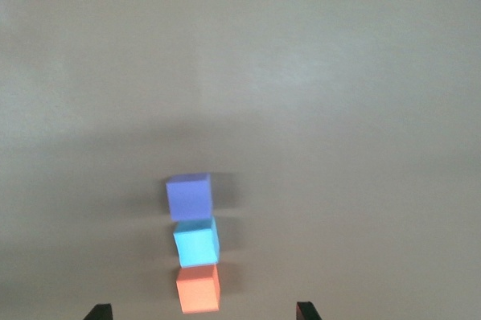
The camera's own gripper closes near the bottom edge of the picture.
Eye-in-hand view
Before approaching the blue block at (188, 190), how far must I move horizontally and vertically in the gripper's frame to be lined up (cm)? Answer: left by 4.2 centimeters, up by 2.9 centimeters
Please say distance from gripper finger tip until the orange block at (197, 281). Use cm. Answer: 36.5 centimeters
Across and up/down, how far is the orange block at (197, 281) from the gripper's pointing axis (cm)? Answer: left by 3.3 centimeters, down by 12.6 centimeters
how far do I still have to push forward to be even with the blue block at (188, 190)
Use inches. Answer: 12.3 inches
